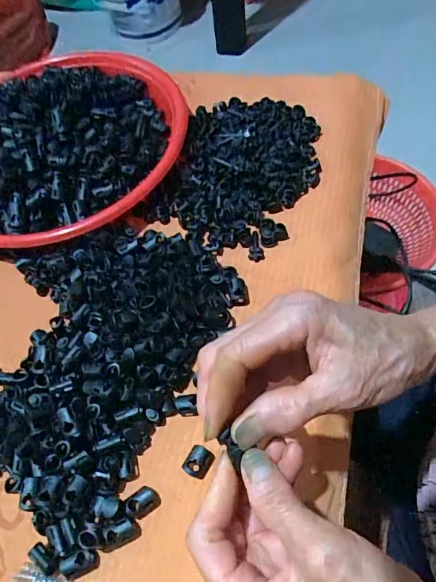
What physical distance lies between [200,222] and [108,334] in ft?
0.430

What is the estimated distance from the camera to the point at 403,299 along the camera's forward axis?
588 millimetres

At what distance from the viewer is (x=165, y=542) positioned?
245 millimetres

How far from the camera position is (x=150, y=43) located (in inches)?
60.36

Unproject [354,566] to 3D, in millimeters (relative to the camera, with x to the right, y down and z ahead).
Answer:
(56, 112, 161)

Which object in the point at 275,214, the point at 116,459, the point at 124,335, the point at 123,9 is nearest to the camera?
the point at 116,459

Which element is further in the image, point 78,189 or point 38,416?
point 78,189

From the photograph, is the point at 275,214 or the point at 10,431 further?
the point at 275,214

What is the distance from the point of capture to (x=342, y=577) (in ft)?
0.518

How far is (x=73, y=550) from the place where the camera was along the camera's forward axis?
240mm

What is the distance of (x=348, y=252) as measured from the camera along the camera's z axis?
0.368 metres

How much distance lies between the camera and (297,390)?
20.8 cm

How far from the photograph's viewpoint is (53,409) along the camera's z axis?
0.925ft

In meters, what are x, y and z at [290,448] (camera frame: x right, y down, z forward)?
(0.037, 0.082, 0.213)

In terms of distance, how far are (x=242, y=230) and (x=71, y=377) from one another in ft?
0.596

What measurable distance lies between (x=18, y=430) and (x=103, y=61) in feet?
1.285

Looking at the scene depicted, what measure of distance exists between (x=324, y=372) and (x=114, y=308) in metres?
0.172

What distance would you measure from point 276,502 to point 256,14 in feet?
5.758

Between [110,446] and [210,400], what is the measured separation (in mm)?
98

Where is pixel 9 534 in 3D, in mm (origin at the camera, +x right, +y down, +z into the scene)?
(-139, 161, 258)

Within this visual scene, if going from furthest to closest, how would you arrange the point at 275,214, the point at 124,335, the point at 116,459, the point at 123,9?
the point at 123,9
the point at 275,214
the point at 124,335
the point at 116,459

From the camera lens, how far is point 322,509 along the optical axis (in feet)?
0.824

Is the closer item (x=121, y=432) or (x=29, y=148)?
(x=121, y=432)
